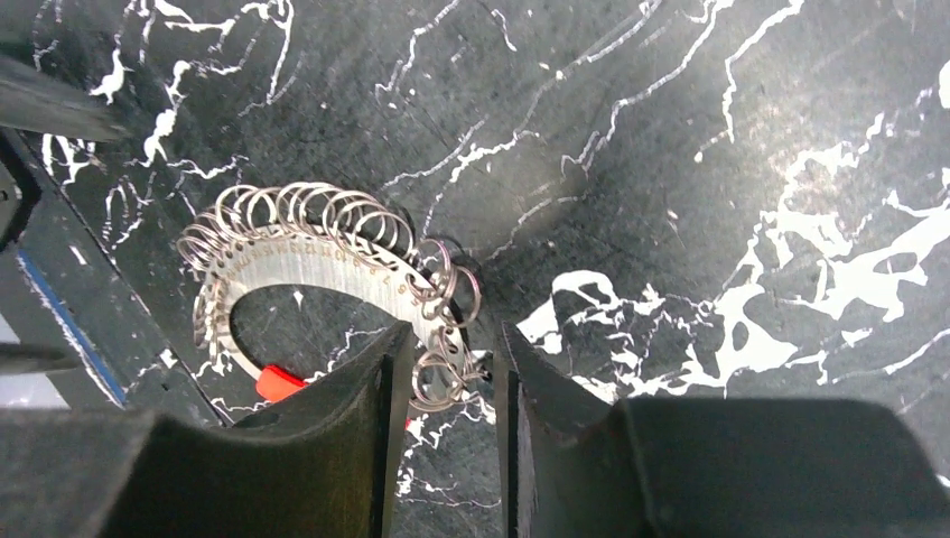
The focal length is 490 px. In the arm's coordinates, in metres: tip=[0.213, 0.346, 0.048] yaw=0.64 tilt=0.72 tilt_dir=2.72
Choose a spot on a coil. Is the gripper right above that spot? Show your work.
Coil: at (322, 212)
Going straight down, the gripper lands at: (487, 302)
Gap right in the image ≈ -0.070 m
Gap up in the image ≈ 0.030 m
Image right, in the arm's axes = (cos(yaw), sin(yaw)) = (cos(0.64), sin(0.64)) = (0.802, 0.597)
Image up, in the arm's axes = (-sin(yaw), cos(yaw)) = (-0.597, 0.802)
Move = gap right × image right + gap up × image up = -0.070 × (0.802, 0.597) + 0.030 × (-0.597, 0.802) = (-0.074, -0.018) m
New position = tip + move = (0.213, 0.346) + (-0.074, -0.018) = (0.139, 0.328) m
Length of the move = √((-0.074)² + (-0.018)²) = 0.076 m
Lined up (within 0.02 m)? 0.076 ≥ 0.02, so no
